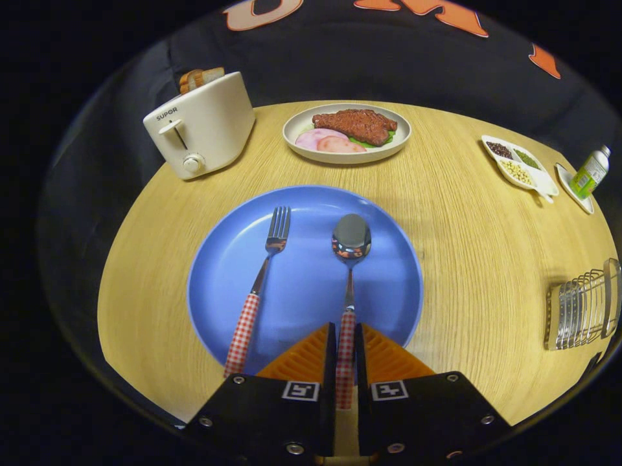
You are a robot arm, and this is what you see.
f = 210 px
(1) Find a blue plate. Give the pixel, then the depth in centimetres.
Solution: 380,285, 17.3cm
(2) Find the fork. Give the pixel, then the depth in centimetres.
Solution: 261,278, 18.7cm
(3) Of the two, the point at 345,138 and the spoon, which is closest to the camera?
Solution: The spoon
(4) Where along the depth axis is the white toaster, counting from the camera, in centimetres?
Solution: 22.9cm
